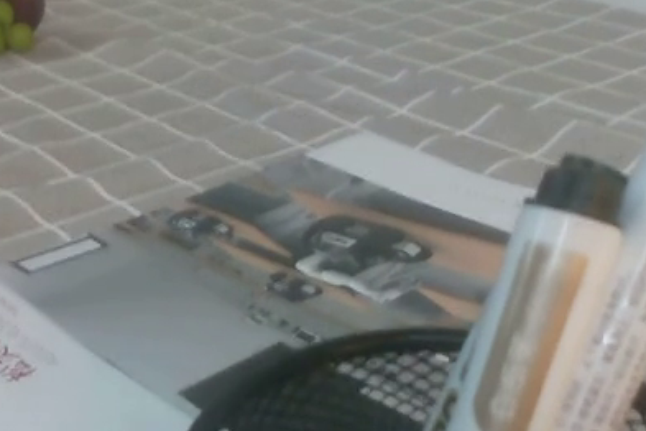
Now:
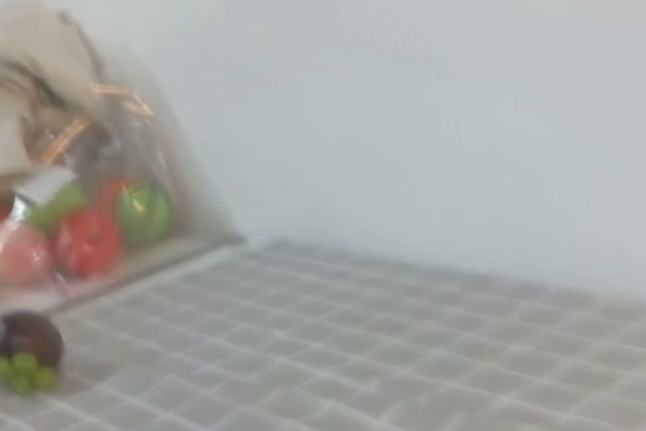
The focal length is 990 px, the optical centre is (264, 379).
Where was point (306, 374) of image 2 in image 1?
[322, 61]
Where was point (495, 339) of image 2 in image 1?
[543, 47]
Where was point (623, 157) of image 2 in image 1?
out of view
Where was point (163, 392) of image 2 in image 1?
[156, 65]
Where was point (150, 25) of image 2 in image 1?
out of view
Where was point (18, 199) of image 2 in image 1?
out of view
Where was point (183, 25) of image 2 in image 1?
out of view
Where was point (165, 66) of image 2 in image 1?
out of view
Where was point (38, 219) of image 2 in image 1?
out of view
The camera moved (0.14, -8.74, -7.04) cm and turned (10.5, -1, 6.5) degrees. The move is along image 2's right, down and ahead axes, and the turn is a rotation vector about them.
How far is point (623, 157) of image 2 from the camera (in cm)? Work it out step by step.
Same point in image 1: out of view, so can't triangulate
Estimated depth: about 77.5 cm
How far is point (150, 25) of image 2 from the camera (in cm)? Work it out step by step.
Same point in image 1: out of view, so can't triangulate
Estimated depth: about 114.1 cm
